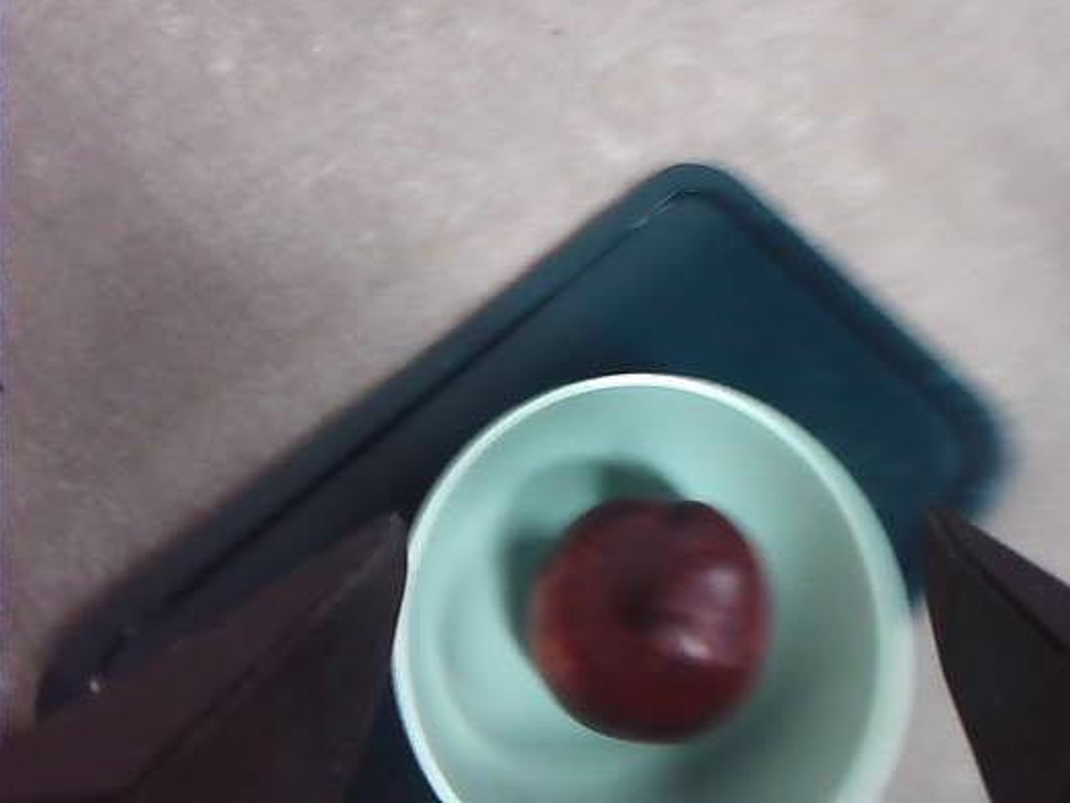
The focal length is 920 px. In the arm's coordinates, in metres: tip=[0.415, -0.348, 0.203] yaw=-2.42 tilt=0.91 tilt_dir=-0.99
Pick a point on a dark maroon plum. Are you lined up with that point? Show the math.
Dark maroon plum: at (652, 616)
Going straight down, the gripper lands at: (587, 691)
Offset right in the image ≈ 0.014 m
Offset up in the image ≈ 0.014 m
Image right, in the arm's axes = (cos(yaw), sin(yaw)) = (cos(-2.42), sin(-2.42)) = (-0.751, -0.661)
Image up, in the arm's axes = (-sin(yaw), cos(yaw)) = (0.661, -0.751)
Move = offset right × image right + offset up × image up = 0.014 × (-0.751, -0.661) + 0.014 × (0.661, -0.751) = (-0.001, -0.020) m
Goal = tip + move = (0.415, -0.348) + (-0.001, -0.020) = (0.414, -0.368) m
Length of the move = √((-0.001)² + (-0.020)²) = 0.02002 m
Lined up (within 0.02 m)? 0.02002 ≥ 0.02, so no
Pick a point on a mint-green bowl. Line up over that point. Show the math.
Mint-green bowl: at (834, 530)
Going straight down, the gripper lands at: (587, 691)
Offset right in the image ≈ 0.065 m
Offset up in the image ≈ 0.040 m
Image right, in the arm's axes = (cos(yaw), sin(yaw)) = (cos(-2.42), sin(-2.42)) = (-0.751, -0.661)
Image up, in the arm's axes = (-sin(yaw), cos(yaw)) = (0.661, -0.751)
Move = offset right × image right + offset up × image up = 0.065 × (-0.751, -0.661) + 0.040 × (0.661, -0.751) = (-0.022, -0.073) m
Goal = tip + move = (0.415, -0.348) + (-0.022, -0.073) = (0.393, -0.421) m
Length of the move = √((-0.022)² + (-0.073)²) = 0.076 m
Already lined up (within 0.02 m)? 0.076 ≥ 0.02, so no
